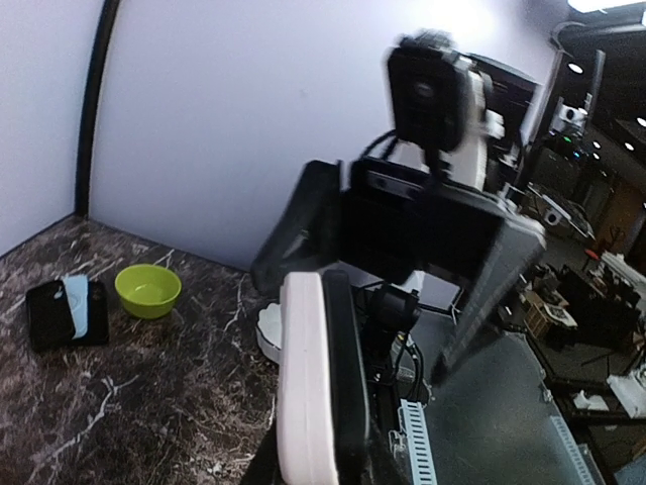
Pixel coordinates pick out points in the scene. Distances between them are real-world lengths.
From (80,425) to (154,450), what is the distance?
0.099 m

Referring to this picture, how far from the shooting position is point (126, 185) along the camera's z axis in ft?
2.524

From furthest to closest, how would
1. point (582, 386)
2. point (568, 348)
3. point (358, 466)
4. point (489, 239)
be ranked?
point (568, 348), point (582, 386), point (489, 239), point (358, 466)

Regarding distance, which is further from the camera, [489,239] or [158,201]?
[158,201]

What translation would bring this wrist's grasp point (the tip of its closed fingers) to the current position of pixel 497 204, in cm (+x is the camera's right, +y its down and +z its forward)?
(9.2, -7.4, 6.9)

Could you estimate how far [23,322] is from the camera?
15.65 inches

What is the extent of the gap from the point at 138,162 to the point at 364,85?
547mm

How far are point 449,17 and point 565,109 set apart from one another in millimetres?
322

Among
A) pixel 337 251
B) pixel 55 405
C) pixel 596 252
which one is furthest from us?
pixel 596 252

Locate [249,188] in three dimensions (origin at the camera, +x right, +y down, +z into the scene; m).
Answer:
(-0.143, -0.122, 0.751)

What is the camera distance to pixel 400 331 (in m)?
0.560

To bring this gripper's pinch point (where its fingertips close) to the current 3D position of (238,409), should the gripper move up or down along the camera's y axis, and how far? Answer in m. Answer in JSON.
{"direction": "down", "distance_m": 0.171}

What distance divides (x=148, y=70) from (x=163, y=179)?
26.1 centimetres

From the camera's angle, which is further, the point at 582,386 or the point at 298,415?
the point at 582,386

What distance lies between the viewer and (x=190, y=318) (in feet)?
1.839

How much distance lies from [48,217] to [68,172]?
0.122 metres

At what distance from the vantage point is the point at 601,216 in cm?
429.8

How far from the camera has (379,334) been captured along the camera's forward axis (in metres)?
0.574

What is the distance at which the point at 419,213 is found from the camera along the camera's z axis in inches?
7.09

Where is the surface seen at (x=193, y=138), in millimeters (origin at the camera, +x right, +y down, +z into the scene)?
(-269, -233, 716)

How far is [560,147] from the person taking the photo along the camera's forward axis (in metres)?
0.614

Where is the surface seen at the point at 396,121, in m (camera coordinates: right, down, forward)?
(0.041, -0.062, 0.164)

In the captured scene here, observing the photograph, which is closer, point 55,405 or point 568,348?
point 55,405

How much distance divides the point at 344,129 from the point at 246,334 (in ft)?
1.453

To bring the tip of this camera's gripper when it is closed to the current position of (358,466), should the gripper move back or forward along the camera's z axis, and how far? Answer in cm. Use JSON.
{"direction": "back", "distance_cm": 3.4}

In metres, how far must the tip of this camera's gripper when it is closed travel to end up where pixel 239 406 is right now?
0.395

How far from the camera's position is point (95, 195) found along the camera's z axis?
786 mm
